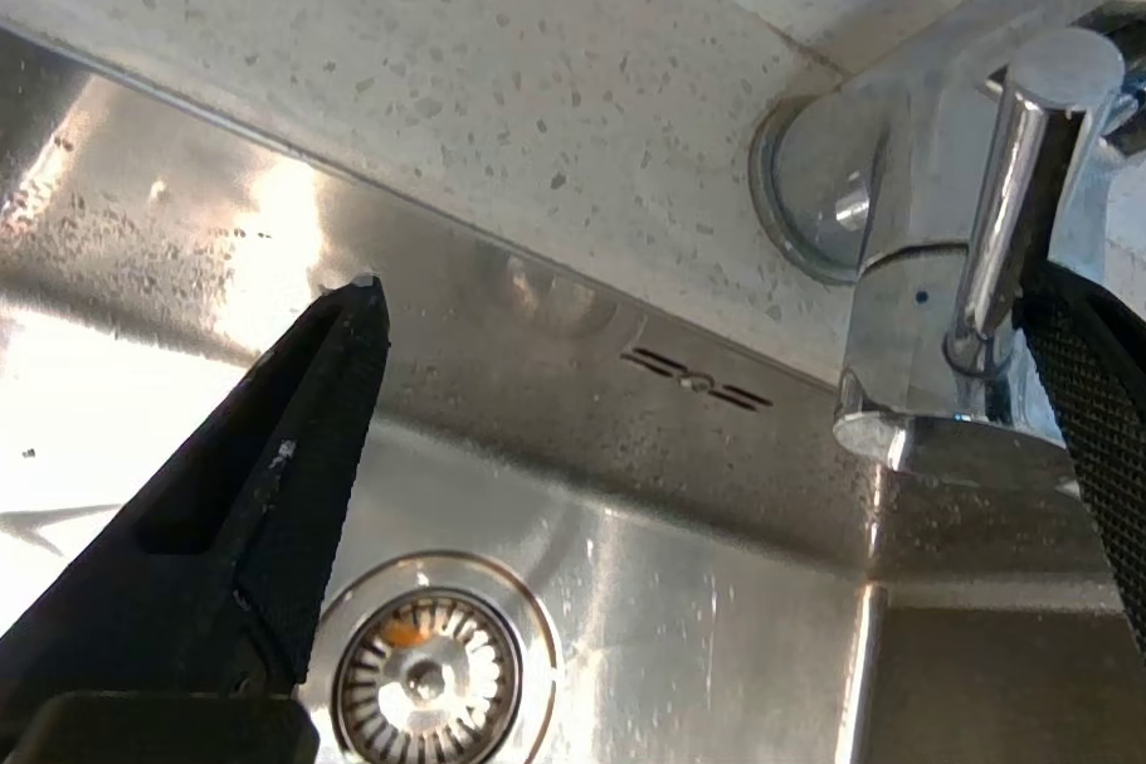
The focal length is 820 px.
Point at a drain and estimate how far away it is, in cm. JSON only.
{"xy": [428, 674], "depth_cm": 37.6}
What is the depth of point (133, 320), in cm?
32.9
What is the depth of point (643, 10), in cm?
21.5
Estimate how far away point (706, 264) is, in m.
0.210
